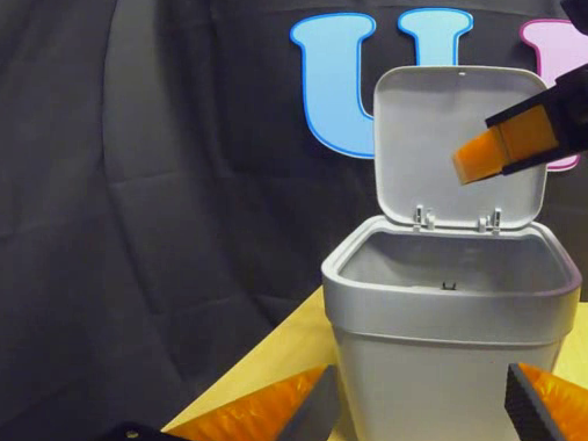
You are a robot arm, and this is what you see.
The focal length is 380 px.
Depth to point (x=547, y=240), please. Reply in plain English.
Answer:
The camera is separated from point (x=547, y=240) by 30.8 cm.
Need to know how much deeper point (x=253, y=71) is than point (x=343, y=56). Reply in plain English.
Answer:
The depth gap between point (x=343, y=56) and the farther point (x=253, y=71) is 10.2 cm.
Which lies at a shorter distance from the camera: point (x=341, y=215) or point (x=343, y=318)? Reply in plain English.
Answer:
Between point (x=343, y=318) and point (x=341, y=215), the nearer to the camera turns out to be point (x=343, y=318).
